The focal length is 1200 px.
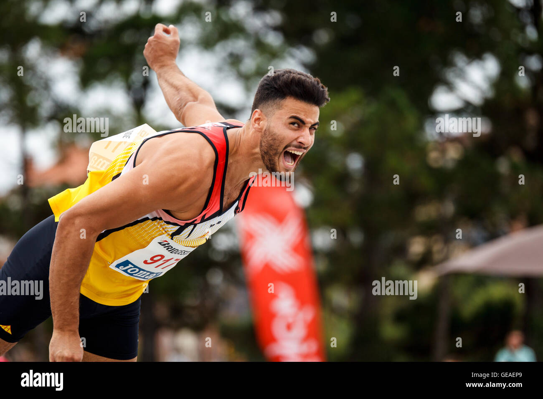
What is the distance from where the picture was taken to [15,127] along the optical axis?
70.3 feet

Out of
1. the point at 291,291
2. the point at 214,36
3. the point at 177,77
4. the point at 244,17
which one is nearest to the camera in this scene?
the point at 177,77

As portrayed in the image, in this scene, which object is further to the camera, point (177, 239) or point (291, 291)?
point (291, 291)

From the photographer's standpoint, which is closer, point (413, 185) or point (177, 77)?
point (177, 77)

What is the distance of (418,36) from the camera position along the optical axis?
91.5ft

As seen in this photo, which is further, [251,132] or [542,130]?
[542,130]

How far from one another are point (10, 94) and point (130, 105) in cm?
311

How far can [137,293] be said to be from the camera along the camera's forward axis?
6.02m

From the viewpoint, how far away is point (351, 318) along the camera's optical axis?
106 feet

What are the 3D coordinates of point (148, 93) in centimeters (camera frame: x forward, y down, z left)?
(2427, -216, 249)

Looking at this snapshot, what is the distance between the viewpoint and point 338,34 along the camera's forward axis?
94.0 feet

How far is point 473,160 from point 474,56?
2.44m

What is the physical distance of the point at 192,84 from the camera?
6.38 metres

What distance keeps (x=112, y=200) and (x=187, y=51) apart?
19724 mm

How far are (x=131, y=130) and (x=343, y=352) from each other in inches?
858

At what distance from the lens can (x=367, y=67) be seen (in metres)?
28.0

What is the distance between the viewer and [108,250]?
209 inches

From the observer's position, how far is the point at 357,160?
2514cm

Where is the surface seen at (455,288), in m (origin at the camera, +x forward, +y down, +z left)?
(31.31, 2.32, -4.83)

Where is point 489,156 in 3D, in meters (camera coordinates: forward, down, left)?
(27.45, -0.99, -5.01)

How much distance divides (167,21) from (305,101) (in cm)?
1887

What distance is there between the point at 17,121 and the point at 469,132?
37.0 ft

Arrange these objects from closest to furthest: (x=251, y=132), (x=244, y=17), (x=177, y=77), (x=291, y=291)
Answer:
1. (x=251, y=132)
2. (x=177, y=77)
3. (x=291, y=291)
4. (x=244, y=17)
